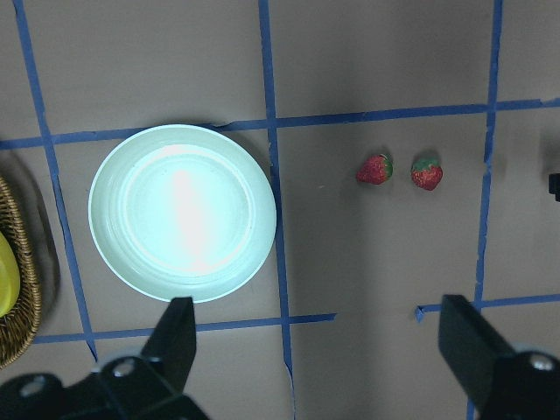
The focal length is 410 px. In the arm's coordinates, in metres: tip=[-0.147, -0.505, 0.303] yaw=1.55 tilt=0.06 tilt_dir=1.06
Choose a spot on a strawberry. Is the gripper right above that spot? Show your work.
Strawberry: pixel (376, 171)
Where the gripper would land: (287, 179)
Error right in the image ≈ 0.092 m
Error up in the image ≈ 0.012 m
Image right, in the arm's axes = (cos(yaw), sin(yaw)) = (cos(1.55), sin(1.55)) = (0.021, 1.000)
Image up, in the arm's axes = (-sin(yaw), cos(yaw)) = (-1.000, 0.021)
Move = error right × image right + error up × image up = 0.092 × (0.021, 1.000) + 0.012 × (-1.000, 0.021) = (-0.010, 0.092) m
Goal = tip + move = (-0.147, -0.505) + (-0.010, 0.092) = (-0.157, -0.413) m
Distance to move = √((-0.010)² + 0.092²) = 0.093 m
Lined up (within 0.02 m)? 0.093 ≥ 0.02, so no
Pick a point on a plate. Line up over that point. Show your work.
Plate: pixel (181, 207)
Where the gripper would land: (287, 179)
Error right in the image ≈ -0.117 m
Error up in the image ≈ -0.026 m
Image right, in the arm's axes = (cos(yaw), sin(yaw)) = (cos(1.55), sin(1.55)) = (0.021, 1.000)
Image up, in the arm's axes = (-sin(yaw), cos(yaw)) = (-1.000, 0.021)
Move = error right × image right + error up × image up = -0.117 × (0.021, 1.000) + (-0.026) × (-1.000, 0.021) = (0.024, -0.118) m
Goal = tip + move = (-0.147, -0.505) + (0.024, -0.118) = (-0.123, -0.623) m
Distance to move = √(0.024² + (-0.118)²) = 0.120 m
Already lined up (within 0.02 m)? 0.120 ≥ 0.02, so no
